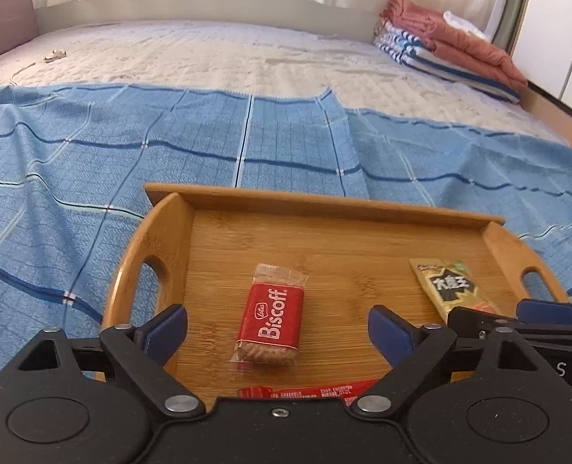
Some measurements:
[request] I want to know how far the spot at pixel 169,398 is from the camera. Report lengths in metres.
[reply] Roughly 0.060 metres from the viewpoint.
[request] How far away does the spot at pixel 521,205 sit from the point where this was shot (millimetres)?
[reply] Roughly 387 millimetres.
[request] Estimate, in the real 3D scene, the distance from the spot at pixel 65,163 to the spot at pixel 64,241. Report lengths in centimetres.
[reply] Around 13.3 centimetres, point to point.
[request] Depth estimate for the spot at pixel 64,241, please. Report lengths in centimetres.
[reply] That's 20.4 centimetres.
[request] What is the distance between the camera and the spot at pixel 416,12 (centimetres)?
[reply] 101.6 centimetres or so.
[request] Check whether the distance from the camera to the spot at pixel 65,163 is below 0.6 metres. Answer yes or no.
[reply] yes
